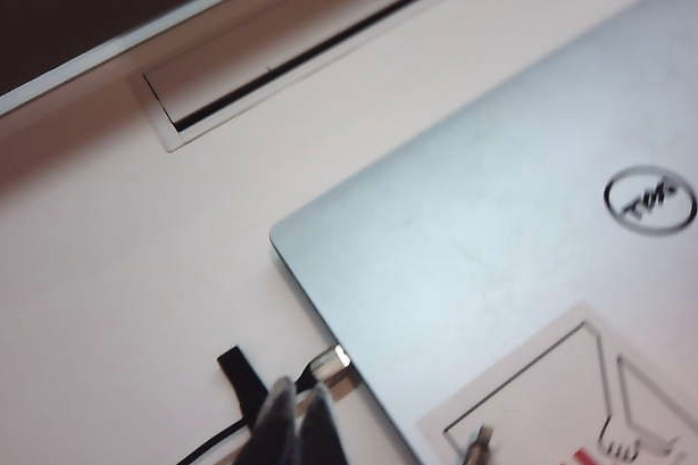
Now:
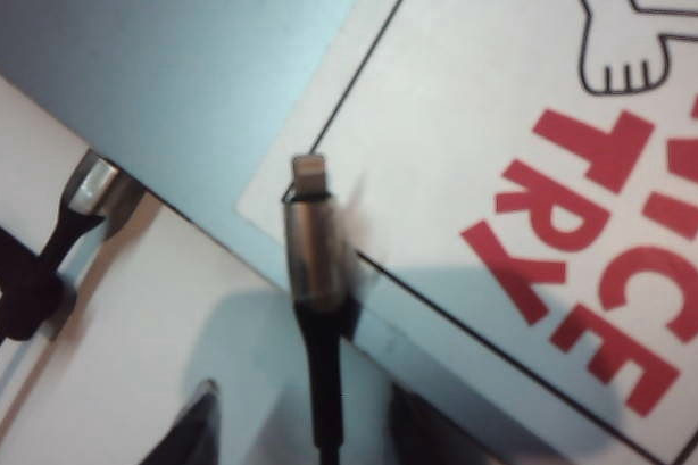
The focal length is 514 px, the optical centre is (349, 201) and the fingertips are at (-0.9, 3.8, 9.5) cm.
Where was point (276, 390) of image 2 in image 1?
out of view
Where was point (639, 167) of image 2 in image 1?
out of view
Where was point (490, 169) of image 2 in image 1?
[550, 464]
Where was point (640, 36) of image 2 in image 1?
[629, 437]
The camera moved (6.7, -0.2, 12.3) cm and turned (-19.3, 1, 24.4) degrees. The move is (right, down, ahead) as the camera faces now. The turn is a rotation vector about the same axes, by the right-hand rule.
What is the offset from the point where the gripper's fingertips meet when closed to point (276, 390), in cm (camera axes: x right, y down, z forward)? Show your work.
Match in image 1: out of view, so can't triangulate
Depth by eye ≈ 11.8 cm
Right of the camera = (x - centre x) * depth / focal length = (276 - 349) * 11.8 / 514 = -1.7 cm
Down from the camera = (y - centre y) * depth / focal length = (390 - 201) * 11.8 / 514 = 4.3 cm
From the fingertips = (right, down, depth) - fingertips = (-1.7, 4.3, 11.8) - (-0.9, 3.8, 9.5) = (-0.8, 0.5, 2.3) cm
Is that point where the fingertips would close? no
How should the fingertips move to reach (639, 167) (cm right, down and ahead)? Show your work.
Match in image 1: out of view, so can't triangulate
Depth by eye ≈ 8.0 cm
Right of the camera = (x - centre x) * depth / focal length = (639 - 349) * 8.0 / 514 = 4.5 cm
Down from the camera = (y - centre y) * depth / focal length = (167 - 201) * 8.0 / 514 = -0.5 cm
From the fingertips = (right, down, depth) - fingertips = (4.5, -0.5, 8.0) - (-0.9, 3.8, 9.5) = (5.4, -4.3, -1.5) cm
Is that point where the fingertips would close? no
